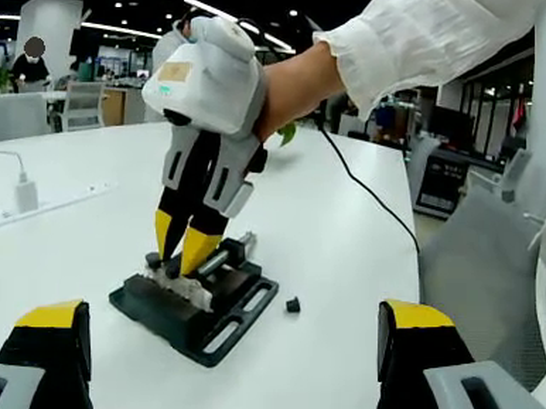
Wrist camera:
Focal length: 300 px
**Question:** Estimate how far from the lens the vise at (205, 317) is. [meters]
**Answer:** 0.253 meters

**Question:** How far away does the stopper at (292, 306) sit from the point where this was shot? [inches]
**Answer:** 12.8 inches

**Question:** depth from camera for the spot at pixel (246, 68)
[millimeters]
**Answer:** 199 millimeters

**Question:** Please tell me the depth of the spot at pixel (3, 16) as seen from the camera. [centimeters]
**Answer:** 317.9 centimeters

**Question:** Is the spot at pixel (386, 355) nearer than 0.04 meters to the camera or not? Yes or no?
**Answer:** no

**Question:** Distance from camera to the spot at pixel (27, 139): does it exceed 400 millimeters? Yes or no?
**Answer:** yes

